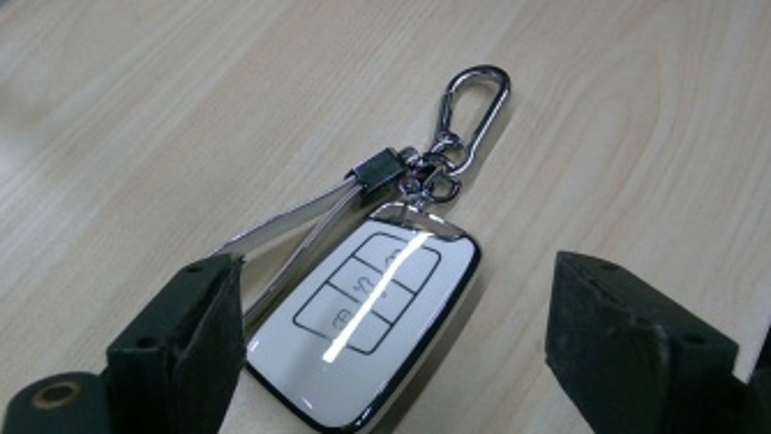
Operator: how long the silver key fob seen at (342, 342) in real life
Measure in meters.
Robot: Around 0.064 m, longest side.
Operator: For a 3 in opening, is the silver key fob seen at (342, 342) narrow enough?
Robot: Yes.
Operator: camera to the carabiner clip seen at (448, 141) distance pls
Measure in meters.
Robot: About 0.162 m from the camera.
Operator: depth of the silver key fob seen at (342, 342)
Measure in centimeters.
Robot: About 12.6 cm from the camera.
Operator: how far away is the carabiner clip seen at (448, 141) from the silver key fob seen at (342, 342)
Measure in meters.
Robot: Close to 0.076 m.
